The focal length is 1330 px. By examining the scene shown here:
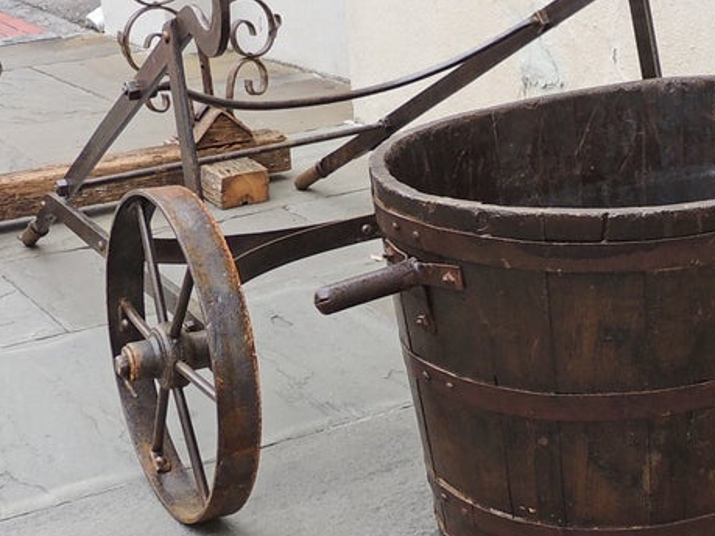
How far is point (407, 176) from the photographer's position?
9.15ft

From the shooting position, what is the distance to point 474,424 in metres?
2.51

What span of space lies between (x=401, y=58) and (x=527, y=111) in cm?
297

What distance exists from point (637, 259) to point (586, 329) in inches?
6.3

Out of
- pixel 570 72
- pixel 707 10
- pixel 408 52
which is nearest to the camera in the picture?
pixel 707 10

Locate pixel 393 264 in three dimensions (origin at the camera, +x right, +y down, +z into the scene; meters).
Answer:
(0.07, -0.01, 2.52)

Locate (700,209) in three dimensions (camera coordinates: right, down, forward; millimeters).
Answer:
(576, -98, 2227)

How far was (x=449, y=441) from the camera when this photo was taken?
8.51 ft

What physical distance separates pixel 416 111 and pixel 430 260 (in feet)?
4.65

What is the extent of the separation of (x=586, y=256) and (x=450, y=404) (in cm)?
45

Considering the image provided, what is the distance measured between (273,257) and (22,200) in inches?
89.1

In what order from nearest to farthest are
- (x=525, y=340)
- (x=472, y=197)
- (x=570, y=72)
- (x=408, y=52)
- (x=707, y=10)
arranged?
(x=525, y=340) → (x=472, y=197) → (x=707, y=10) → (x=570, y=72) → (x=408, y=52)

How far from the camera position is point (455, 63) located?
11.4 feet

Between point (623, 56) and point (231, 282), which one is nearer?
point (231, 282)

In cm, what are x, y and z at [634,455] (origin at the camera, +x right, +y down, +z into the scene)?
(50, 34, 242)

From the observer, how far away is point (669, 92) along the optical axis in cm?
309

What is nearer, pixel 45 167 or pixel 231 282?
pixel 231 282

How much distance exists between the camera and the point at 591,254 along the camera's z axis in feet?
7.37

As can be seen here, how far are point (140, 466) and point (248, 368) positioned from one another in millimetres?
752

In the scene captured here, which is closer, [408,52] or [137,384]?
[137,384]

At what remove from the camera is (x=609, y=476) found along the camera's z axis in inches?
96.0

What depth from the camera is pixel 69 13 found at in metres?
9.80

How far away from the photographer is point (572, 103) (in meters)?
3.06
